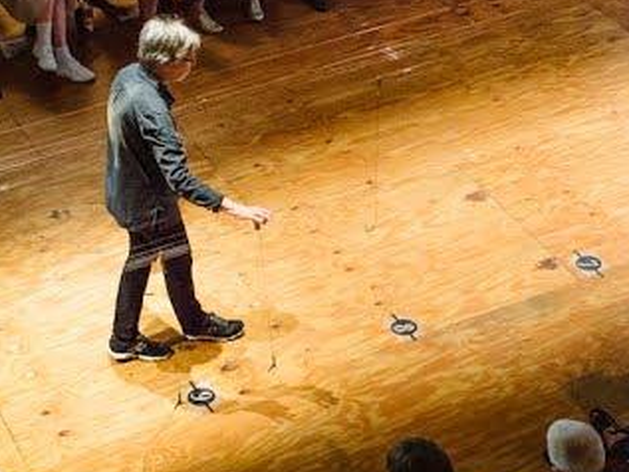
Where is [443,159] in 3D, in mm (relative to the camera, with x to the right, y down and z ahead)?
(517, -306, 6881)

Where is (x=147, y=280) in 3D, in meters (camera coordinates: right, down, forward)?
(-0.57, 0.15, 5.98)

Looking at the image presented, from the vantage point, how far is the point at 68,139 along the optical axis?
23.3 ft

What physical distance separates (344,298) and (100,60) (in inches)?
81.4

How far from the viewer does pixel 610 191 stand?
6642 millimetres

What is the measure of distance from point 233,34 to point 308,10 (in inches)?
15.7

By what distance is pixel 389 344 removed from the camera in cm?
596

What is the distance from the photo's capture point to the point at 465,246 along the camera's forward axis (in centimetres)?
640

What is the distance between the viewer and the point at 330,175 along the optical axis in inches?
269

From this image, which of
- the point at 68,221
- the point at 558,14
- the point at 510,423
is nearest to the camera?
the point at 510,423

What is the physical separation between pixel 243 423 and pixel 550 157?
1.91 metres

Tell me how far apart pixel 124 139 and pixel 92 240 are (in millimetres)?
1132

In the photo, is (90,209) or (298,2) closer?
(90,209)

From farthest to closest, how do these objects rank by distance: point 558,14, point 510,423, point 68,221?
1. point 558,14
2. point 68,221
3. point 510,423

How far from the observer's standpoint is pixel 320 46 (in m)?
7.69

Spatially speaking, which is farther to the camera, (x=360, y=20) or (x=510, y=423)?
(x=360, y=20)

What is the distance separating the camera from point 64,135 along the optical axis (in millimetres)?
7141

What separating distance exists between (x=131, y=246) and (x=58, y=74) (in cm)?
202

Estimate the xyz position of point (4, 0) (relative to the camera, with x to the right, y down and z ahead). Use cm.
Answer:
(-135, -102, 750)

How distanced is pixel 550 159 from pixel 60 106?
2096mm

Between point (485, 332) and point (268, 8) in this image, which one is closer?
point (485, 332)

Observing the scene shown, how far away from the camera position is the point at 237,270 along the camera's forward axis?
20.8 ft

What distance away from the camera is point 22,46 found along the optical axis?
7.73 m
